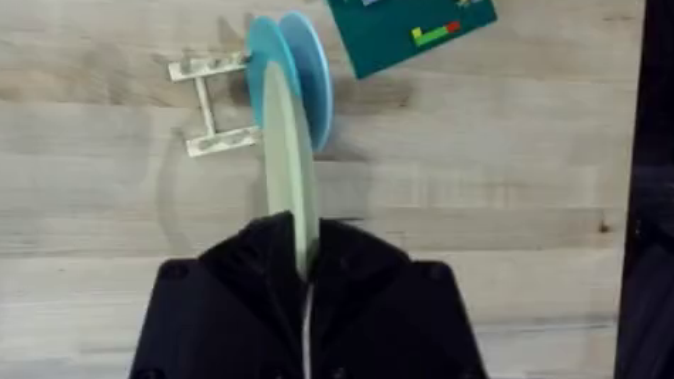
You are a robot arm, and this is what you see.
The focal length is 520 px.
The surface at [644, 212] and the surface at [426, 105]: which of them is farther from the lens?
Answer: surface at [644, 212]
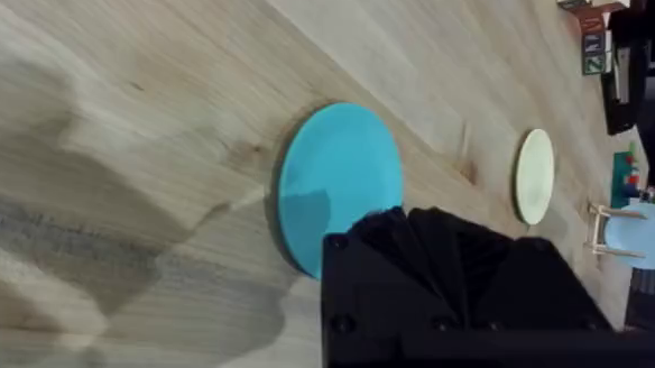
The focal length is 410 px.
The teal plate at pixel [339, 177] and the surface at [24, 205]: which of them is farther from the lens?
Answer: teal plate at pixel [339, 177]
